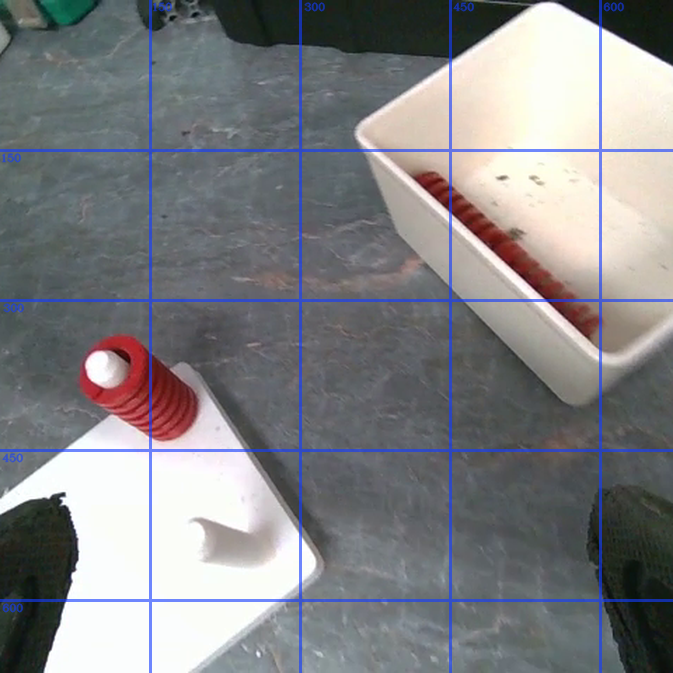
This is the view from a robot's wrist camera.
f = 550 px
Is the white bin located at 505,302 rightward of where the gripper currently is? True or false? true
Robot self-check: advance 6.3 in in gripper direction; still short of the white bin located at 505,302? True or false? false
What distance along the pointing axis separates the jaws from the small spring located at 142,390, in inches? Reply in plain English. The along-axis distance from the fingertips to the small spring located at 142,390 works out to 4.3 in.
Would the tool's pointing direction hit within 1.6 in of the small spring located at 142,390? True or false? false
